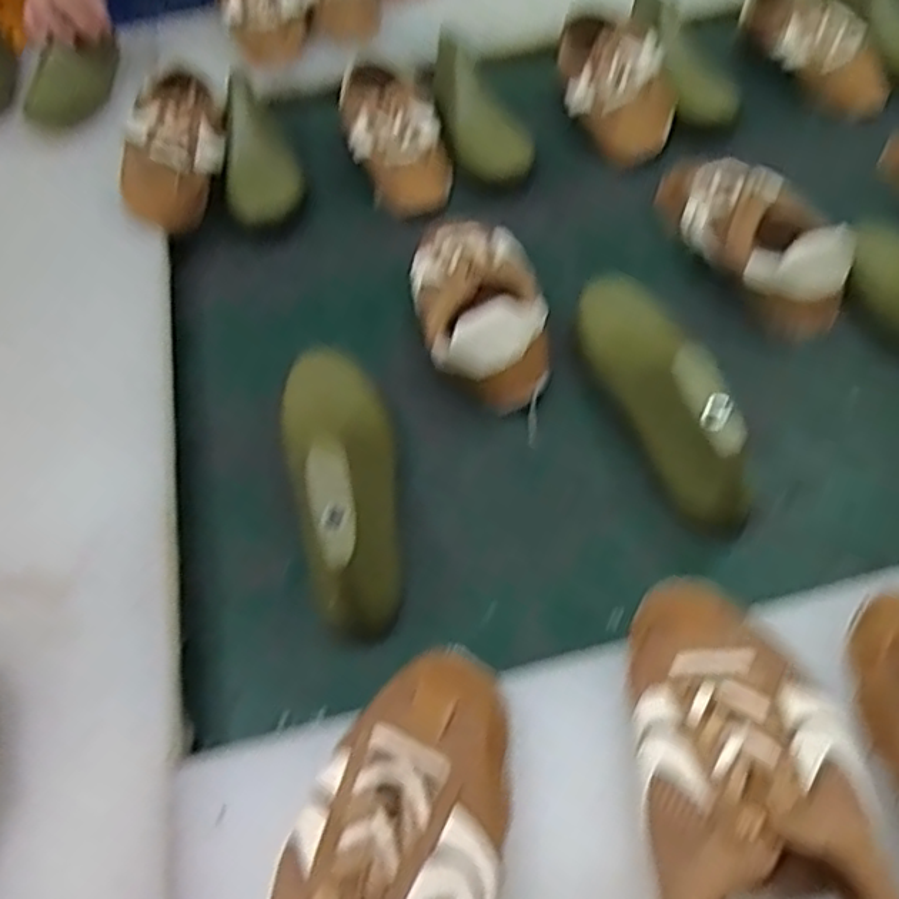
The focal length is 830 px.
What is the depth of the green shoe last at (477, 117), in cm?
95.1
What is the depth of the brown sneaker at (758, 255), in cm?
75.6
